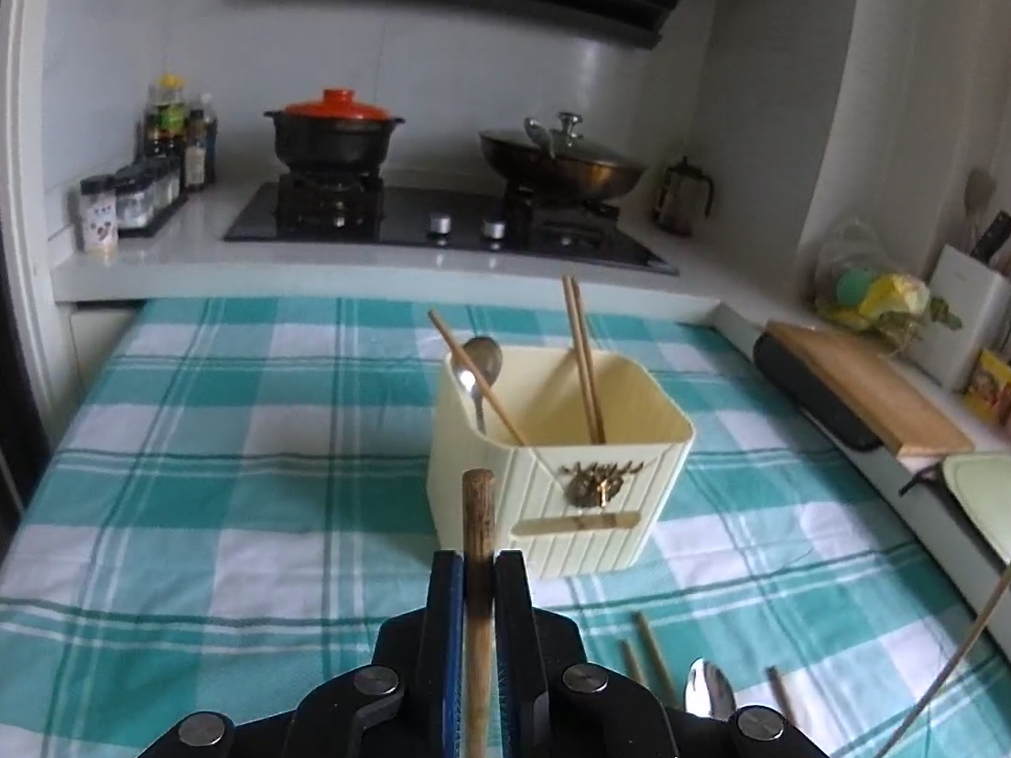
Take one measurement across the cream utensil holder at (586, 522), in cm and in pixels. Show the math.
Real size ≈ 17.9 cm
Edges: (547, 576), (572, 351)
Size in pixels = sqrt((572 - 547)^2 + (576 - 351)^2) = 226 px
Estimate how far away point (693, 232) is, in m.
1.262
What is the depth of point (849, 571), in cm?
45.0
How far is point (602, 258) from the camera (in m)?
0.929
